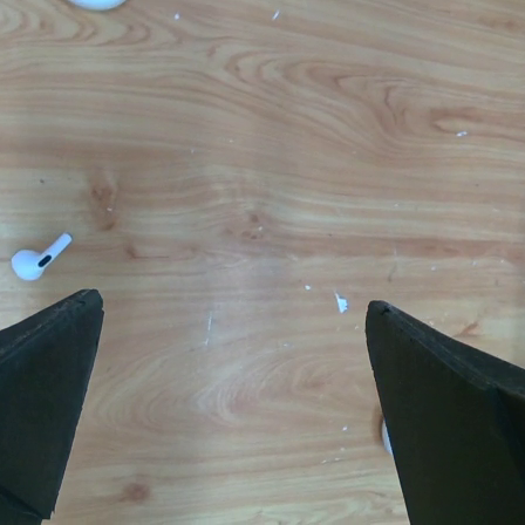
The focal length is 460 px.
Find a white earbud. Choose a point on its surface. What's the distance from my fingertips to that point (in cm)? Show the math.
Where the fingertips would meet: pixel (229, 304), depth ~ 14.9 cm
White earbud: pixel (28, 264), depth ~ 23.5 cm
Forward = object depth - fingertip depth = 23.5 - 14.9 = 8.6 cm
Right of the fingertips ~ -10.4 cm
Down from the fingertips ~ -1.0 cm
Total distance = sqrt(forward**2 + right**2 + down**2) = sqrt(8.6**2 + (-10.4)**2 + (-1.0)**2) = 13.5 cm
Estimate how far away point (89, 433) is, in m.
0.257
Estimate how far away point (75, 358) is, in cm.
12.8
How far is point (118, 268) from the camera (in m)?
0.260
